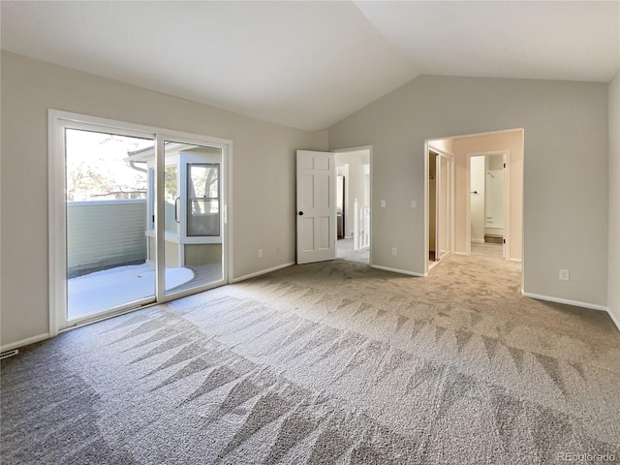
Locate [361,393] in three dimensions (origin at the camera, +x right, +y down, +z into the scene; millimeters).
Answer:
(324, 1009, 1841)

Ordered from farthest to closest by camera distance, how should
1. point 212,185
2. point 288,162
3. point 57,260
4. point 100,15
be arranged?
point 288,162
point 212,185
point 57,260
point 100,15

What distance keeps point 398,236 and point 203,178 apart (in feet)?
10.4

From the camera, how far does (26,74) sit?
2.44 metres

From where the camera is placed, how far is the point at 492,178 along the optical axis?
850 centimetres

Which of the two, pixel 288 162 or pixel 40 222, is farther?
pixel 288 162

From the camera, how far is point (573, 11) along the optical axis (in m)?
2.06

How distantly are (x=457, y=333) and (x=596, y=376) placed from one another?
90cm

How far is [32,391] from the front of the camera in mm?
1883

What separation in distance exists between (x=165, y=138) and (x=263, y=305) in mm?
2241

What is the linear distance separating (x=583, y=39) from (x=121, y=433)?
4187 millimetres

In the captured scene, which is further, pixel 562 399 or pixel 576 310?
pixel 576 310

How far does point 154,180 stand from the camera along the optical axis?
134 inches

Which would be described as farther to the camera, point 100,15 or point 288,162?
point 288,162

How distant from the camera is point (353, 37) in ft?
10.5

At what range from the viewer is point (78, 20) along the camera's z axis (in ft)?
7.30

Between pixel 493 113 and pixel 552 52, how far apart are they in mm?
1089

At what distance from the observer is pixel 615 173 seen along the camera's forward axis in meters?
2.88

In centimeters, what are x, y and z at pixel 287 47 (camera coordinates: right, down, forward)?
(-24, -194, 309)

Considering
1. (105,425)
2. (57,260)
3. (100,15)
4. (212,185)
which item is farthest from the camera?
(212,185)

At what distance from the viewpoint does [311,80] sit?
384 cm

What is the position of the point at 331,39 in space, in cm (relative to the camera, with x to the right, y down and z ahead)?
(23, -206, 314)

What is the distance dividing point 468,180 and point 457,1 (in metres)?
4.54
